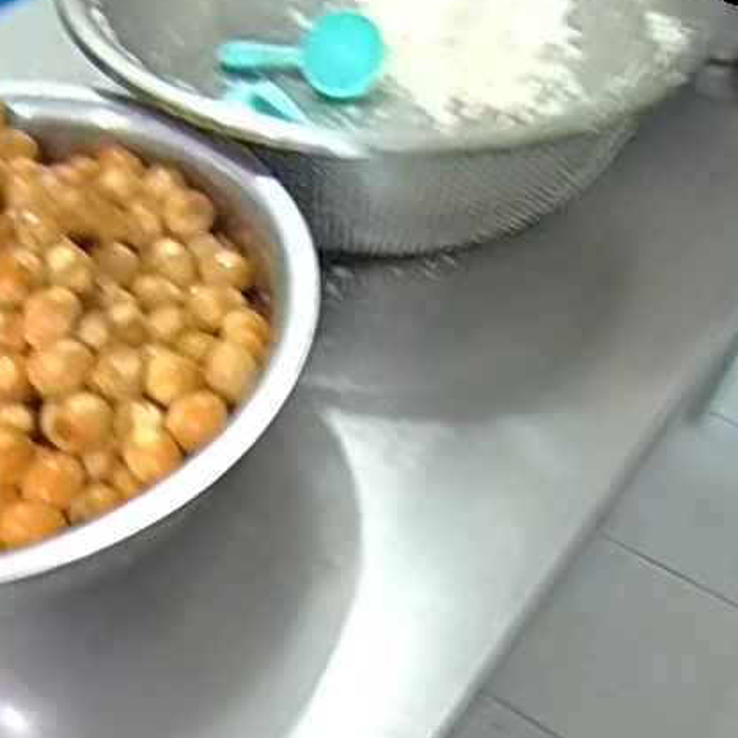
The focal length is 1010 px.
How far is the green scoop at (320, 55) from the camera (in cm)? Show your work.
Opposite edges: (221, 43), (375, 84)
Real span ≈ 19.7 cm
Apparent span = √((375 - 221)² + (84 - 43)²) = 159 px
Depth = focal length · real span / apparent span = 1010 · 19.7 / 159 = 125.1 cm
